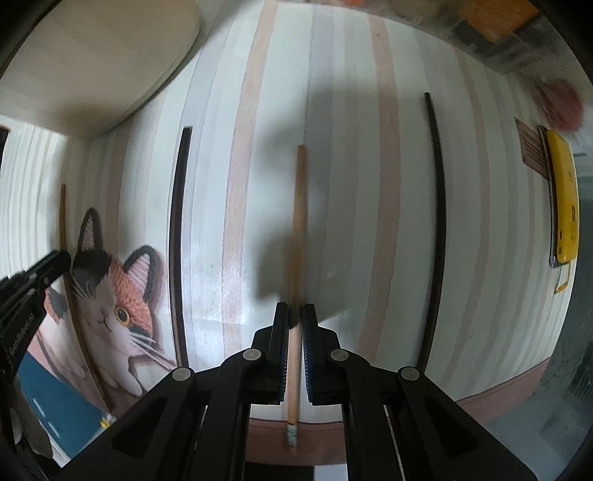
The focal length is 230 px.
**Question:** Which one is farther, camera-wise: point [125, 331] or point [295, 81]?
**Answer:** point [125, 331]

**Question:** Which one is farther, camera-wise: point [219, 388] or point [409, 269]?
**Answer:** point [409, 269]

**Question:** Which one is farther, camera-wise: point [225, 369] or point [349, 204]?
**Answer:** point [349, 204]

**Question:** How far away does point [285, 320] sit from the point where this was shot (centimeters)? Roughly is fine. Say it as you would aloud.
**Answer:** ten centimetres

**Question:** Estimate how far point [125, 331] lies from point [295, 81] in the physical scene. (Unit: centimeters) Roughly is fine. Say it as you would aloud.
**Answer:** nineteen centimetres

